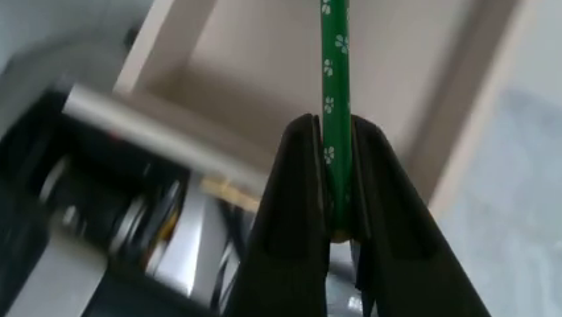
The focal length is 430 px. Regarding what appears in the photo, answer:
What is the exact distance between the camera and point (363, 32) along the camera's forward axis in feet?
1.86

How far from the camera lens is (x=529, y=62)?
69.1 centimetres

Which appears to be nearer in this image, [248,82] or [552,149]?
[248,82]

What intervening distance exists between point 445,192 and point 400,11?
0.27 metres

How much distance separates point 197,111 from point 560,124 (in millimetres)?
788

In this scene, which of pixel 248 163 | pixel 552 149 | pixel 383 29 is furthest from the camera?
pixel 552 149

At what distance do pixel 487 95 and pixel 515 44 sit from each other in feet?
0.19

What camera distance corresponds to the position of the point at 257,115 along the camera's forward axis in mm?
579

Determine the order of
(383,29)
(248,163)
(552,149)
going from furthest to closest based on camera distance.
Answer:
1. (552,149)
2. (383,29)
3. (248,163)

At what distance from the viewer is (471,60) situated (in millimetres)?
494

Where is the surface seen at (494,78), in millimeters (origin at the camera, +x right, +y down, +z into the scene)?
(218, -82, 427)

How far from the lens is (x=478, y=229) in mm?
926

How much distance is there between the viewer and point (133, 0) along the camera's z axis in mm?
917

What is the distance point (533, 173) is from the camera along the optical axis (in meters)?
0.91

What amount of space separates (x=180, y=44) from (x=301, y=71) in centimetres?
16.0

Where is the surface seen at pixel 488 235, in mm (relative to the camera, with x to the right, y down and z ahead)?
(454, 168, 928)

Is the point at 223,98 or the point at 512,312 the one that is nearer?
the point at 223,98

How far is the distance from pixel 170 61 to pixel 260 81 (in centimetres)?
12.1

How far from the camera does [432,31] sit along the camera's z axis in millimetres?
560

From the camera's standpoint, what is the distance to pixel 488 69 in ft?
1.43

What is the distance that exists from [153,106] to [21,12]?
0.69 m

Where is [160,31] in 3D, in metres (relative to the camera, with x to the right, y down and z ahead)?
(-0.127, -0.135, 0.454)
